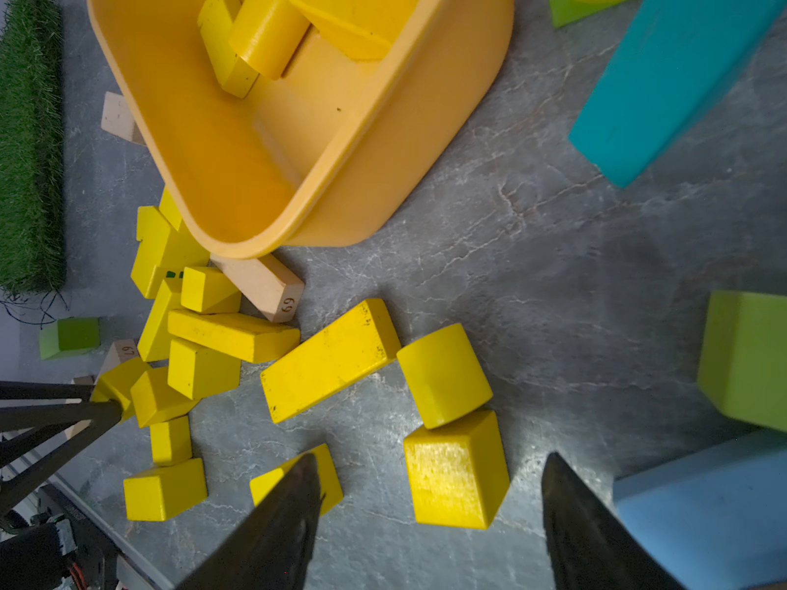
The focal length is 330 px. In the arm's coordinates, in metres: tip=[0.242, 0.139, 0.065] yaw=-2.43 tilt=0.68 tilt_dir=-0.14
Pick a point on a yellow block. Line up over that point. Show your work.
Yellow block: pixel (455, 470)
Going straight down, the gripper lands at: (463, 441)
Offset right in the picture ≈ -0.004 m
Offset up in the picture ≈ -0.010 m
Picture right, in the arm's axes = (cos(yaw), sin(yaw)) = (cos(-2.43), sin(-2.43)) = (-0.757, -0.653)
Picture up, in the arm's axes = (-sin(yaw), cos(yaw)) = (0.653, -0.757)
Move = offset right * picture right + offset up * picture up = -0.004 * (-0.757, -0.653) + (-0.010) * (0.653, -0.757) = (-0.004, 0.010) m
New position = tip + move = (0.242, 0.139) + (-0.004, 0.010) = (0.238, 0.149) m
Distance to move = sqrt((-0.004)^2 + 0.010^2) = 0.011 m
Lined up to begin with (within 0.02 m)? 0.011 < 0.02, so yes
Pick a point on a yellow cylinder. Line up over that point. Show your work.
Yellow cylinder: pixel (443, 380)
Going straight down, the gripper lands at: (463, 441)
Offset right in the picture ≈ -0.009 m
Offset up in the picture ≈ 0.018 m
Picture right, in the arm's axes = (cos(yaw), sin(yaw)) = (cos(-2.43), sin(-2.43)) = (-0.757, -0.653)
Picture up, in the arm's axes = (-sin(yaw), cos(yaw)) = (0.653, -0.757)
Move = offset right * picture right + offset up * picture up = -0.009 * (-0.757, -0.653) + 0.018 * (0.653, -0.757) = (0.019, -0.008) m
New position = tip + move = (0.242, 0.139) + (0.019, -0.008) = (0.261, 0.131) m
Distance to move = sqrt(0.019^2 + (-0.008)^2) = 0.021 m
Lined up to begin with (within 0.02 m)? 0.021 >= 0.02, so no
